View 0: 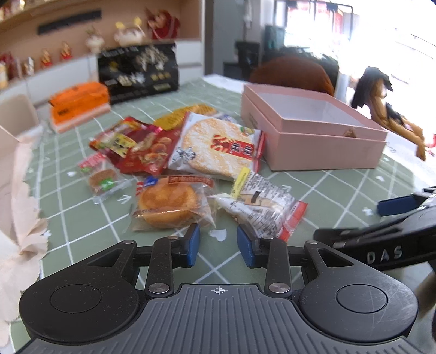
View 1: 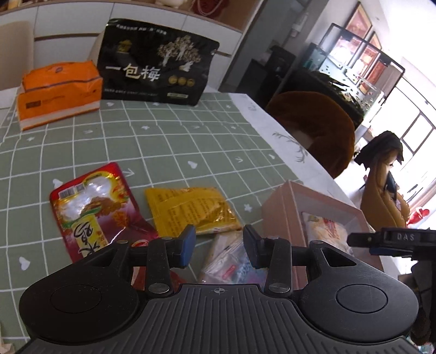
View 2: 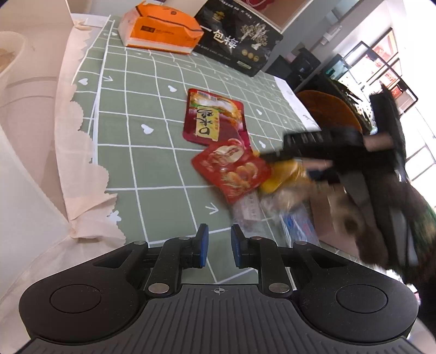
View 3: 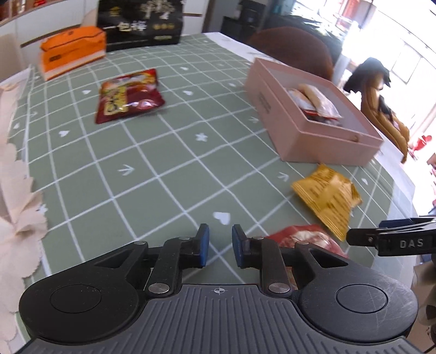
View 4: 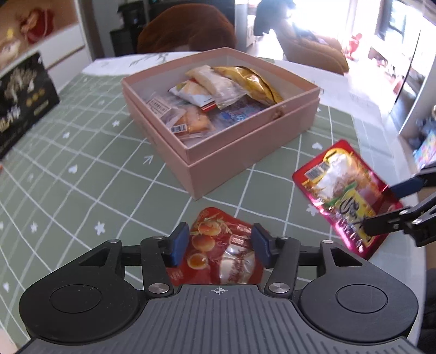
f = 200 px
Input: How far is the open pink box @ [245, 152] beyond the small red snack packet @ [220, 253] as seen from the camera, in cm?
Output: About 7.4 centimetres
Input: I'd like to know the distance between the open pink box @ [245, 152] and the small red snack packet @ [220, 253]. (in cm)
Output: About 10.8 centimetres
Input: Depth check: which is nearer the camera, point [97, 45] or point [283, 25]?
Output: Point [283, 25]
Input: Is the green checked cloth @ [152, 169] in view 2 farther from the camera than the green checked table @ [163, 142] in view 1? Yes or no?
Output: No
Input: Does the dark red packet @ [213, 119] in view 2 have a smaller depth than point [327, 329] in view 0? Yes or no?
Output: No
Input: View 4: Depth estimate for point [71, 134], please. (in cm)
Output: About 27.8 centimetres
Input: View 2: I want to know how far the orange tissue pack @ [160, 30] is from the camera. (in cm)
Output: About 29.1 centimetres
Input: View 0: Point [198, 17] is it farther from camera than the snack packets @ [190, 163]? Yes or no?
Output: Yes
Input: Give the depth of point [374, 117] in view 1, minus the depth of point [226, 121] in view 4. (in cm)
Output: 131.2 centimetres
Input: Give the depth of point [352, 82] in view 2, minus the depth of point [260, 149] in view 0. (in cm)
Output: 167.8 centimetres
